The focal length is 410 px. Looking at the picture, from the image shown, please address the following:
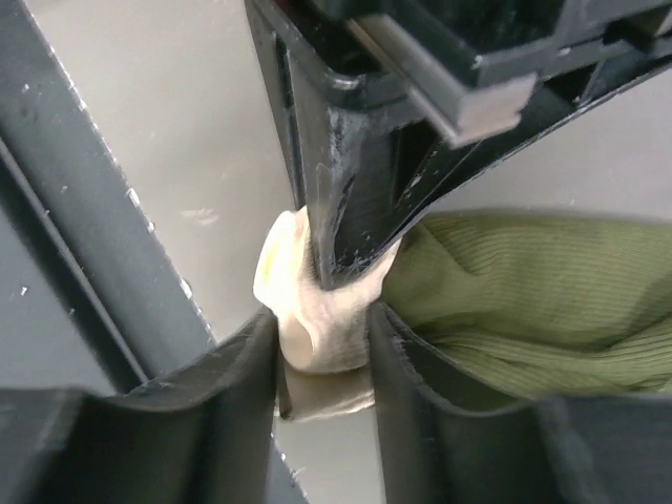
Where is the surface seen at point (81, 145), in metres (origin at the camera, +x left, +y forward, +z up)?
(0.089, 0.142, 0.038)

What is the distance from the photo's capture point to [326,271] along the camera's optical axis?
0.390ft

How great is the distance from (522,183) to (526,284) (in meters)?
0.037

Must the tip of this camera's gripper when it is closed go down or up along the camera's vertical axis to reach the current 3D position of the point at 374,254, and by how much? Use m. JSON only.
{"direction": "up", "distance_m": 0.020}

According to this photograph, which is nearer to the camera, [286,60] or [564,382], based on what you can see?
[286,60]

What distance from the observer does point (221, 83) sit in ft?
0.456

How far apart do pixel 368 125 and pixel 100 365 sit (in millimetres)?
140

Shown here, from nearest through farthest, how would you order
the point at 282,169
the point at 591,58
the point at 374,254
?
1. the point at 591,58
2. the point at 374,254
3. the point at 282,169

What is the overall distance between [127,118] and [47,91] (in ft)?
0.094

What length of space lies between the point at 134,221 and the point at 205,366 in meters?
0.081

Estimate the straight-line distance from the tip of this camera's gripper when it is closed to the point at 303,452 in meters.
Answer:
0.060

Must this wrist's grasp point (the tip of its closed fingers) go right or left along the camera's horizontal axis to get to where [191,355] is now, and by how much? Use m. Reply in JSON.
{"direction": "left", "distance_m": 0.051}

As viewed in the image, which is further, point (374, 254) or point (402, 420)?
point (374, 254)

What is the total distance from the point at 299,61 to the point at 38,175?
12.8 cm

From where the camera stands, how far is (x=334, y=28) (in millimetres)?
61

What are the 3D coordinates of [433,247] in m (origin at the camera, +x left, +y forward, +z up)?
(-0.033, 0.142, 0.003)

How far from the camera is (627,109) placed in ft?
0.493

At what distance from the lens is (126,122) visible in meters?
0.138

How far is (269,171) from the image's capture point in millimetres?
144

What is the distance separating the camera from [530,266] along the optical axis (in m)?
0.152

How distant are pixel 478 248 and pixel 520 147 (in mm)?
54

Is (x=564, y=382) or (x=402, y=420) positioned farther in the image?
(x=564, y=382)

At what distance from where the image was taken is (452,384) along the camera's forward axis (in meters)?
0.078

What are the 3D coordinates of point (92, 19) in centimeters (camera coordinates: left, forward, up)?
(7.9, 13.3, 7.7)

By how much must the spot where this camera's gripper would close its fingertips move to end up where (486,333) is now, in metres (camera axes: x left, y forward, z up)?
(-0.060, 0.004, -0.009)

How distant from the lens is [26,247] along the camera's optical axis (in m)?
0.141

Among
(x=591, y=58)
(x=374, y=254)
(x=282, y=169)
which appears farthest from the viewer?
(x=282, y=169)
